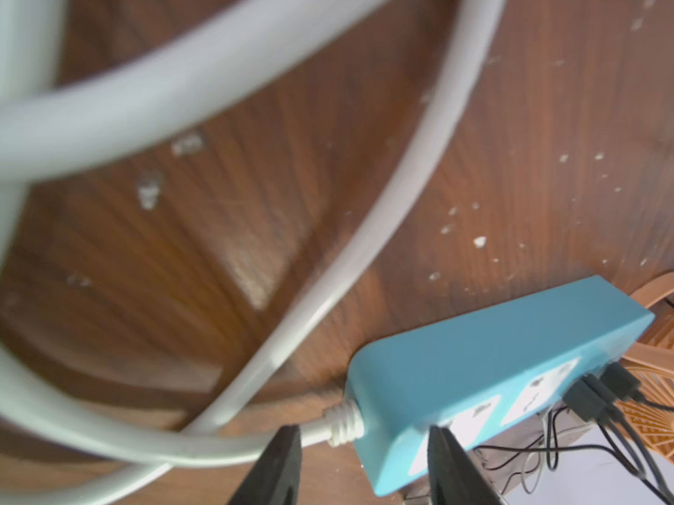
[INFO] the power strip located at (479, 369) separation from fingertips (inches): 2
